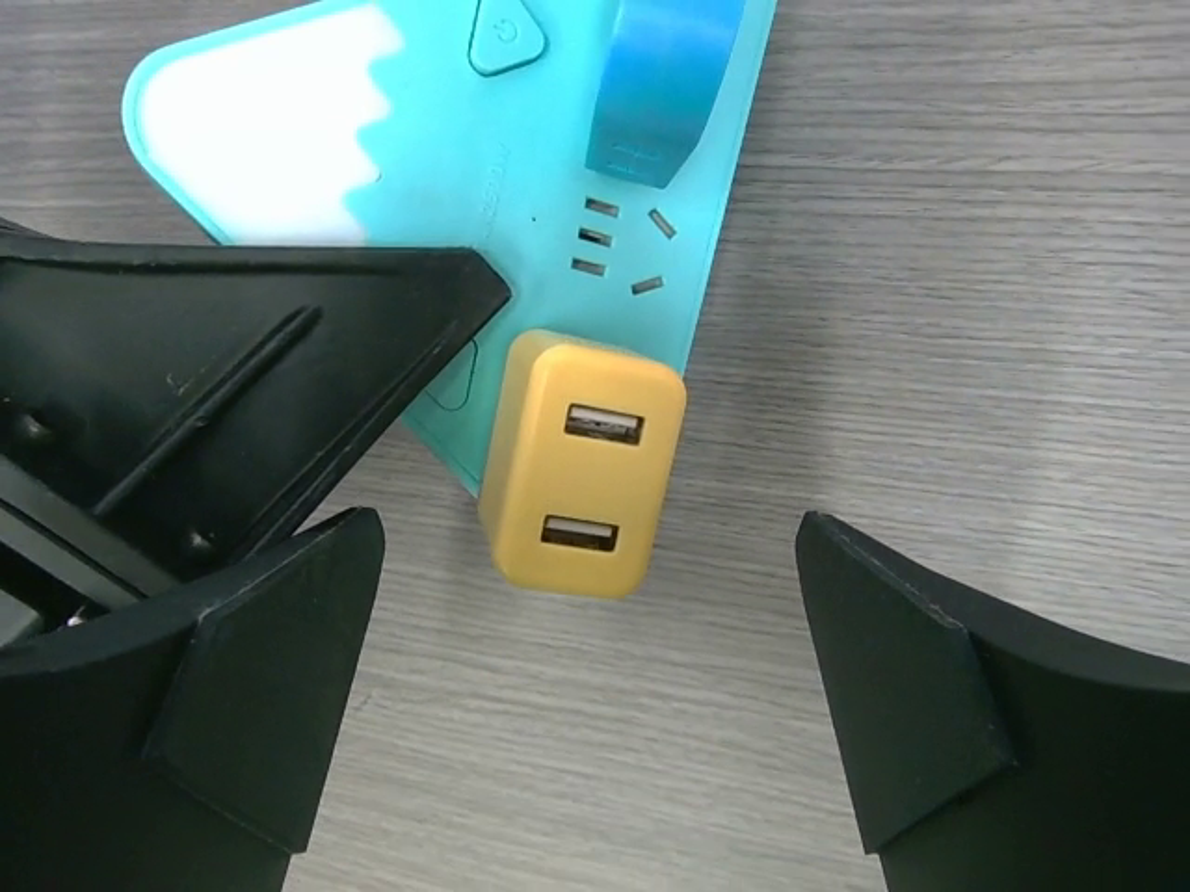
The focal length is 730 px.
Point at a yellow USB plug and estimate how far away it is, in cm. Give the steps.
Position in the image: (582, 465)
Edges: (551, 591), (604, 348)
Size in pixels = sqrt((604 - 551)^2 + (591 - 348)^2) = 249 px
True size: about 4.0 cm
Distance = focal length * true size / size in pixels = 730 * 4.0 / 249 = 11.7 cm
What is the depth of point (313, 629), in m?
0.12
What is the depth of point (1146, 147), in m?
0.16
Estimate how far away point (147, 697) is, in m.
0.07
